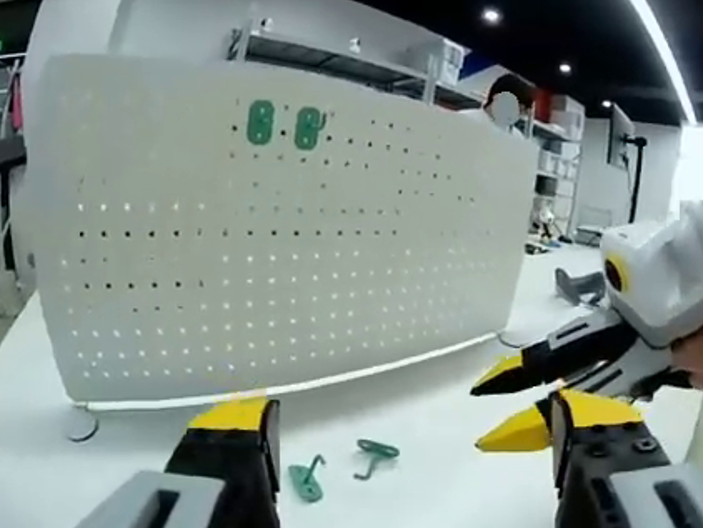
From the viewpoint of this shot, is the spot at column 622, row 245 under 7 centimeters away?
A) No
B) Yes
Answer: A)
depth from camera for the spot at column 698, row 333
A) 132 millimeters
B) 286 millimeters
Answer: A)
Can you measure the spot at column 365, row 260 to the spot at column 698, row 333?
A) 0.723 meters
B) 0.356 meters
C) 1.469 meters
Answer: B)
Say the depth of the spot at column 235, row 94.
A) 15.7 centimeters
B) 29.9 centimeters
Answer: B)
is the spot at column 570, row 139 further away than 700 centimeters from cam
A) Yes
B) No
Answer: B)
